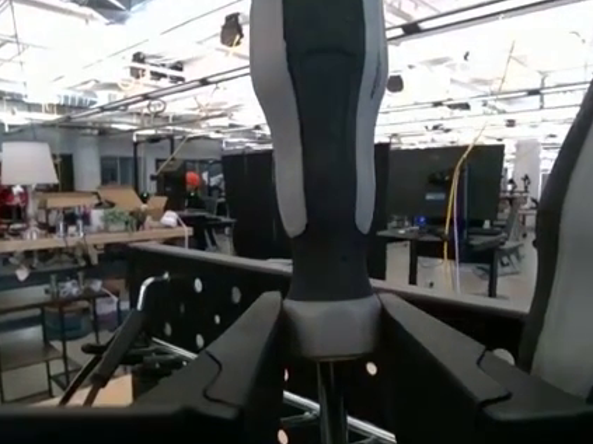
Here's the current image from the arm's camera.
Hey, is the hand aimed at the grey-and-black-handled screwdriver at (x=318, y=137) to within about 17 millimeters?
No.
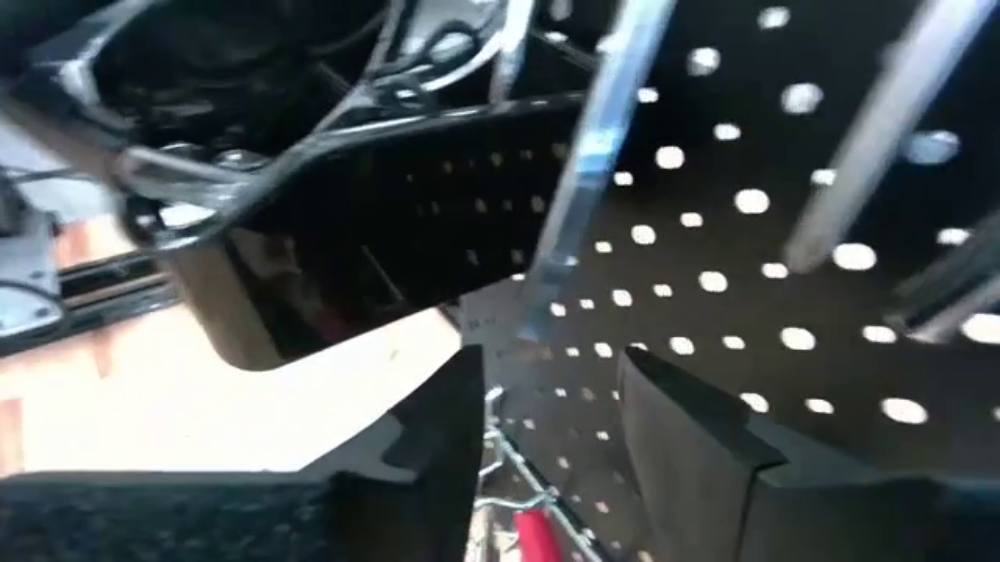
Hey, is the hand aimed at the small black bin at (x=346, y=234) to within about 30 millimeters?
No.
